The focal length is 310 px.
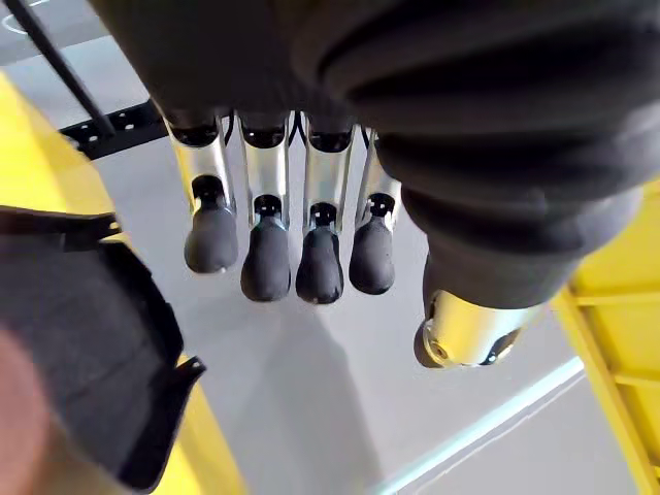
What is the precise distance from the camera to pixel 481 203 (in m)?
0.06

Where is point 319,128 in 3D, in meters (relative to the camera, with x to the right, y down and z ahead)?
(-0.006, -0.042, 0.101)

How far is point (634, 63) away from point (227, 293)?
78.1 centimetres

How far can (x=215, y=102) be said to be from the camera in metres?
0.08

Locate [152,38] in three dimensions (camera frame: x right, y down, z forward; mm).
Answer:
(-38, -45, 64)

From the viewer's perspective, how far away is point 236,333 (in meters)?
0.75

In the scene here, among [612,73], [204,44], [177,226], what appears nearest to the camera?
[612,73]

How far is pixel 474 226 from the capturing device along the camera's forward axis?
0.07 m

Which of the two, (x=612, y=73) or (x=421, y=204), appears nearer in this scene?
(x=612, y=73)

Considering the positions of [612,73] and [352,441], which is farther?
[352,441]

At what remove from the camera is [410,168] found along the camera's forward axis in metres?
0.07

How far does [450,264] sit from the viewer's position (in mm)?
85

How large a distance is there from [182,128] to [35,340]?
0.13 m

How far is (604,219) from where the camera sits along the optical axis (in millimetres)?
55

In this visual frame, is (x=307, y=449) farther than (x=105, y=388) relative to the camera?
Yes

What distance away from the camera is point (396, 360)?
33.11 inches

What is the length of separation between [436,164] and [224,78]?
5.4cm

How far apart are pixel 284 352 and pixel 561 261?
2.513 ft

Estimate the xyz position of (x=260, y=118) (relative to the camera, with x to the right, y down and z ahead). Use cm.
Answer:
(-2.6, -4.8, 10.8)

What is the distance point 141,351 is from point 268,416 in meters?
0.56

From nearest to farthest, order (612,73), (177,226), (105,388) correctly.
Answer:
(612,73)
(105,388)
(177,226)

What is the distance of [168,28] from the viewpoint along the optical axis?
0.207ft

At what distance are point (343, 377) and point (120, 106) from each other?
0.88 m
